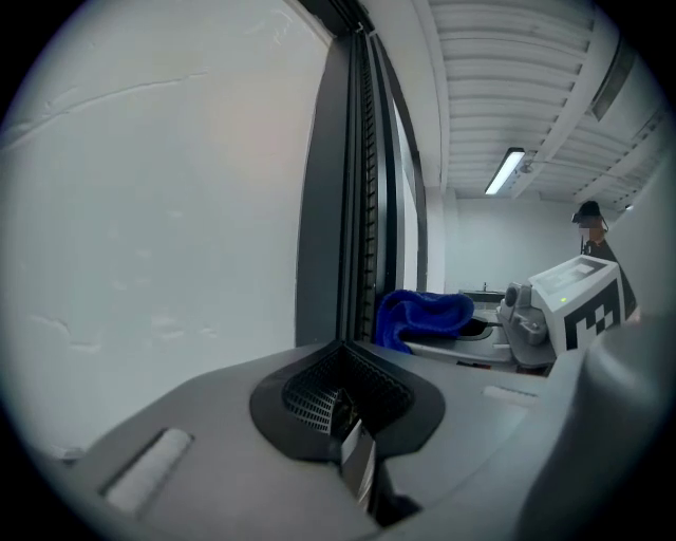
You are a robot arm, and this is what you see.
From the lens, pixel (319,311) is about 15.6 cm away.
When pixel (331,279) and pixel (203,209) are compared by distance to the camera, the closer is pixel (203,209).
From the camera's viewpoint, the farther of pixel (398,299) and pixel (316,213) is pixel (316,213).
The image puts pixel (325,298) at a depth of 15.3 cm.
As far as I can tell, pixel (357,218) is 14.6 cm from the camera.
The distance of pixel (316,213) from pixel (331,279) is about 7.1 cm.
